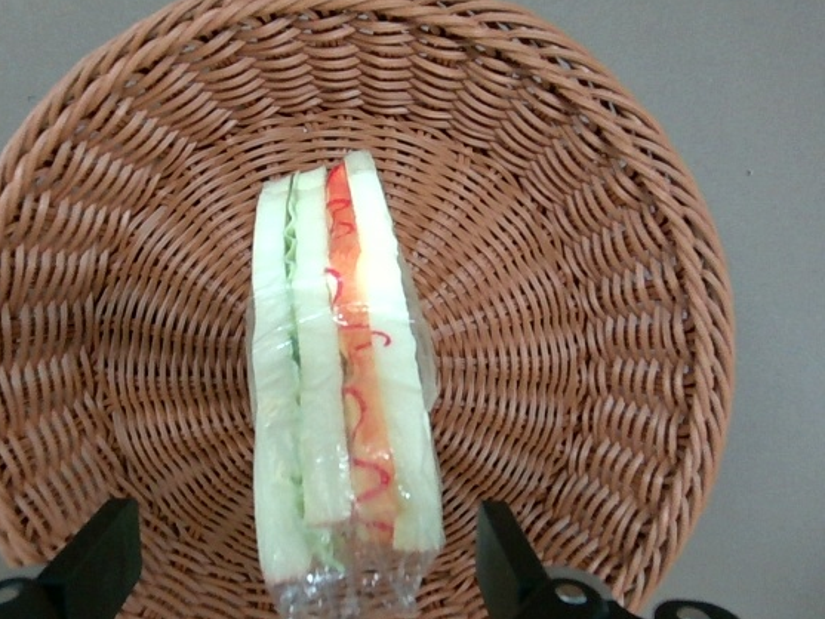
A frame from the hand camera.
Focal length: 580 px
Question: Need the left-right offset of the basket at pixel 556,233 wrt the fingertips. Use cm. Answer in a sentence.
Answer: Relative to the jaws, the side-to-side position of the basket at pixel 556,233 is 10.0 centimetres to the right.

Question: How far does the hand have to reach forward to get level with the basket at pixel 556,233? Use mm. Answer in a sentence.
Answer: The forward distance from the fingertips along the gripper's axis to the basket at pixel 556,233 is 99 millimetres.

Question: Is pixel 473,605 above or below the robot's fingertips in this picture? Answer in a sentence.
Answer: In the picture, pixel 473,605 is below the robot's fingertips.

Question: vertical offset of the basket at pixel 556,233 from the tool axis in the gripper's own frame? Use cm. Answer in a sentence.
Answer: The gripper's vertical error to the basket at pixel 556,233, expressed in its own frame, is 7.7 centimetres up.

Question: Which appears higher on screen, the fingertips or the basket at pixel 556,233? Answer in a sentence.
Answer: In the photo, the basket at pixel 556,233 appears higher than the fingertips.

